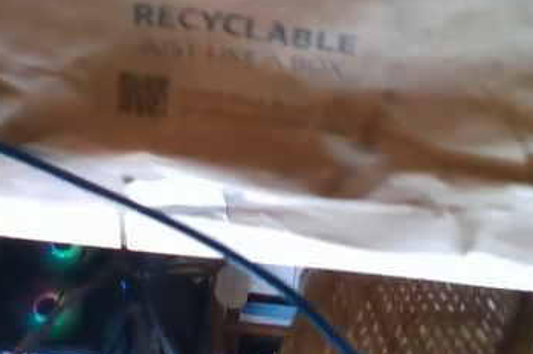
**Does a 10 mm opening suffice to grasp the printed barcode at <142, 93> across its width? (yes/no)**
No

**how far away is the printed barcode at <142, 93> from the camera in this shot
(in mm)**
428

